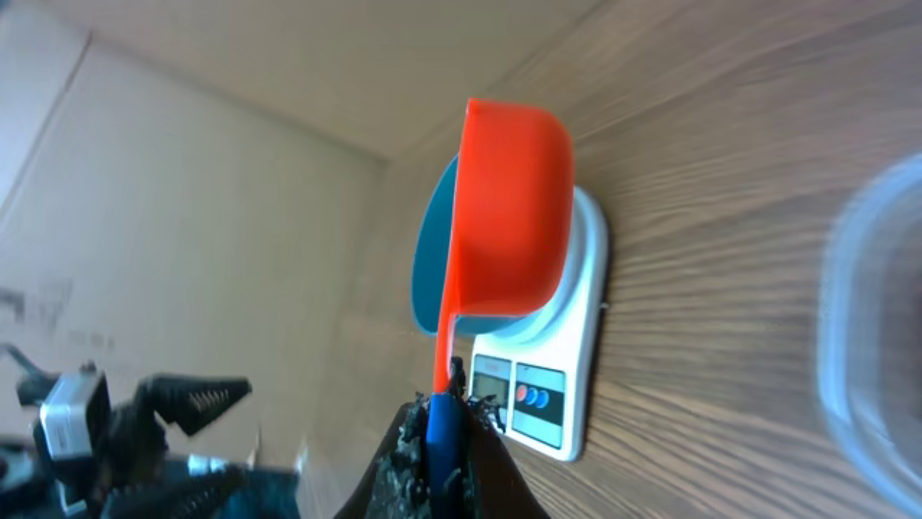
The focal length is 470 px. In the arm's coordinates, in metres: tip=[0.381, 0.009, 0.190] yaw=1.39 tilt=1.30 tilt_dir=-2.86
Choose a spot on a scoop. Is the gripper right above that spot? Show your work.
Scoop: at (513, 185)
Going straight down, the gripper lands at: (899, 507)
Error right in the picture ≈ 0.024 m (measured in the arm's xy plane; from this camera angle, the point appears left of the landing spot)
Error up in the picture ≈ 0.048 m
Picture right, in the arm's axes = (cos(yaw), sin(yaw)) = (cos(1.39), sin(1.39)) = (0.180, 0.984)
Picture up, in the arm's axes = (-sin(yaw), cos(yaw)) = (-0.984, 0.180)
Move = error right × picture right + error up × picture up = 0.024 × (0.180, 0.984) + 0.048 × (-0.984, 0.180) = (-0.043, 0.032) m
Target = tip + move = (0.381, 0.009) + (-0.043, 0.032) = (0.338, 0.041) m
Distance to move = √((-0.043)² + 0.032²) = 0.054 m
Lined up (within 0.02 m)? 0.054 ≥ 0.02, so no
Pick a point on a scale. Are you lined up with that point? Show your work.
Scale: at (533, 358)
Going straight down, the gripper lands at: (899, 507)
Error right in the picture ≈ -0.188 m
Error up in the picture ≈ 0.123 m
Picture right, in the arm's axes = (cos(yaw), sin(yaw)) = (cos(1.39), sin(1.39)) = (0.180, 0.984)
Picture up, in the arm's axes = (-sin(yaw), cos(yaw)) = (-0.984, 0.180)
Move = error right × picture right + error up × picture up = -0.188 × (0.180, 0.984) + 0.123 × (-0.984, 0.180) = (-0.155, -0.163) m
Target = tip + move = (0.381, 0.009) + (-0.155, -0.163) = (0.226, -0.154) m
Distance to move = √((-0.155)² + (-0.163)²) = 0.225 m
Lined up (within 0.02 m)? 0.225 ≥ 0.02, so no
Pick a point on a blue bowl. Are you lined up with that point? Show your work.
Blue bowl: at (430, 258)
Going straight down, the gripper lands at: (899, 507)
Error right in the picture ≈ -0.253 m
Error up in the picture ≈ 0.235 m
Picture right, in the arm's axes = (cos(yaw), sin(yaw)) = (cos(1.39), sin(1.39)) = (0.180, 0.984)
Picture up, in the arm's axes = (-sin(yaw), cos(yaw)) = (-0.984, 0.180)
Move = error right × picture right + error up × picture up = -0.253 × (0.180, 0.984) + 0.235 × (-0.984, 0.180) = (-0.277, -0.207) m
Target = tip + move = (0.381, 0.009) + (-0.277, -0.207) = (0.104, -0.198) m
Distance to move = √((-0.277)² + (-0.207)²) = 0.346 m
Lined up (within 0.02 m)? 0.346 ≥ 0.02, so no
